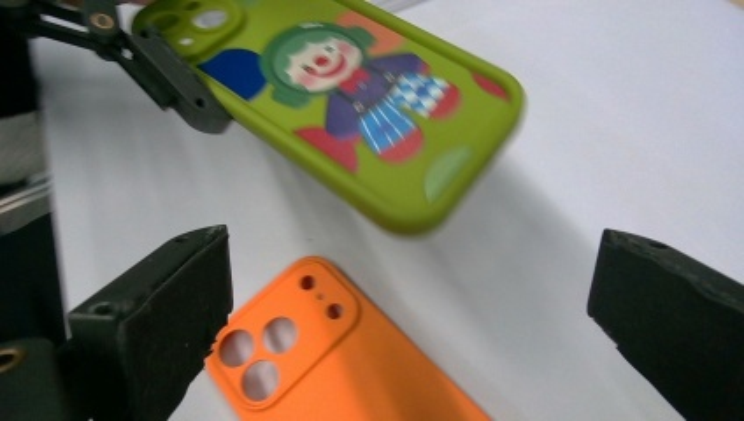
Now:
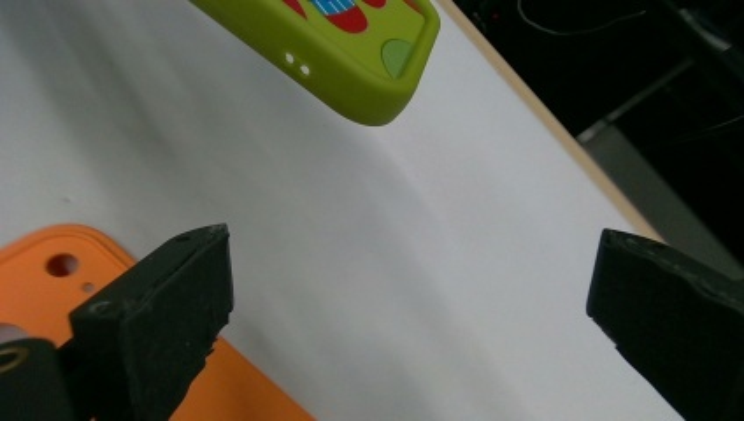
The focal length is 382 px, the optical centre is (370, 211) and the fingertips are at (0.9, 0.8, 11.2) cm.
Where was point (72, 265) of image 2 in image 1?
[313, 282]
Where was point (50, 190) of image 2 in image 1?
[302, 233]
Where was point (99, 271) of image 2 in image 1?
[327, 285]
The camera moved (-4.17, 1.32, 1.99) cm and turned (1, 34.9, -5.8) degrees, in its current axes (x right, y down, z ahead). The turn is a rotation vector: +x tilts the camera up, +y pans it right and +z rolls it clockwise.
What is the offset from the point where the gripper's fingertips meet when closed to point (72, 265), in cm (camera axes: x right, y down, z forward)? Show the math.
In image 1: (313, 282)
Lens distortion: small
Without the rotation = (313, 282) rotated by (-1, -34.9, 5.8) degrees = (-4, 293)
Parallax in x = -4 - 72 = -76 px
Pixels from centre = -4 - 370 = -374 px
Depth = (focal length × move right - pixels from centre × move ahead) / parallax = (382 × (-4.17) - (-374) × 1.99) / (-76) = (-1592.94 - (-744.26)) / (-76) = -848.68 / (-76) = 11.2 cm
Right of the camera = (x - centre x) × depth / focal length = (72 - 370) × 11.2 / 382 = -8.7 cm
Down from the camera = (y - centre y) × depth / focal length = (265 - 211) × 11.2 / 382 = 1.6 cm
From the fingertips = (right, down, depth) - fingertips = (-8.7, 1.6, 11.2) - (0.9, 0.8, 11.2) = (-9.6, 0.8, 0.0) cm
Would the fingertips close on that exact spot? no
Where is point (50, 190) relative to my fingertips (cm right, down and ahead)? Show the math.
In image 1: (302, 233)
Lens distortion: small
Without the rotation = (302, 233) rotated by (-1, -34.9, 5.8) degrees = (-15, 225)
Parallax in x = -15 - 50 = -65 px
Pixels from centre = -15 - 370 = -385 px
Depth = (focal length × move right - pixels from centre × move ahead) / parallax = (382 × (-4.17) - (-385) × 1.99) / (-65) = (-1592.94 - (-766.15)) / (-65) = -826.79 / (-65) = 12.7 cm
Right of the camera ≈ -10.8 cm
Down from the camera ≈ -0.7 cm
From the fingertips = (right, down, depth) - fingertips = (-10.8, -0.7, 12.7) - (0.9, 0.8, 11.2) = (-11.7, -1.5, 1.5) cm
Would the fingertips close on that exact spot? no
